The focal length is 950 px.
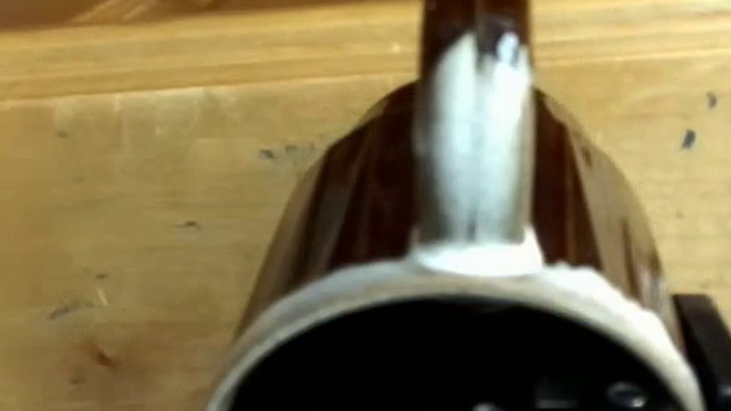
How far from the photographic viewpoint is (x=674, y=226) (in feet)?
0.820

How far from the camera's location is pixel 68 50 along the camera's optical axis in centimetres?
25.3

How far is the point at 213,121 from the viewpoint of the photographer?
250mm

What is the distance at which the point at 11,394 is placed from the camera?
0.285m

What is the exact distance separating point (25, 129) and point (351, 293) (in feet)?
0.540

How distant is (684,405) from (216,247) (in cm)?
16.4

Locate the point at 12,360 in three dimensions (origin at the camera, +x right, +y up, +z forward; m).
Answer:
(-0.098, -0.044, 0.280)

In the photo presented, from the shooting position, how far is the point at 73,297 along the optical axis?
271mm

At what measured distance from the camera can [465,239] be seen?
11.2cm

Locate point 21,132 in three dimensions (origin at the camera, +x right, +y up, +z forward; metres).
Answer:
(-0.086, 0.018, 0.255)

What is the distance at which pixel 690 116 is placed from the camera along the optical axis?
239mm

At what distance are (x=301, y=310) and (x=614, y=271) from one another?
41mm

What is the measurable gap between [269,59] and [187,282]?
0.217ft

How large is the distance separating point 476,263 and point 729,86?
151 millimetres

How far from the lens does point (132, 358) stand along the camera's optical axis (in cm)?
27.7

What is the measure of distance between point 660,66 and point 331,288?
14.8cm

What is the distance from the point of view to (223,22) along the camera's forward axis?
0.820ft

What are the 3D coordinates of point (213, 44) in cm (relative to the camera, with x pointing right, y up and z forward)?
(-3.7, 4.0, 24.8)
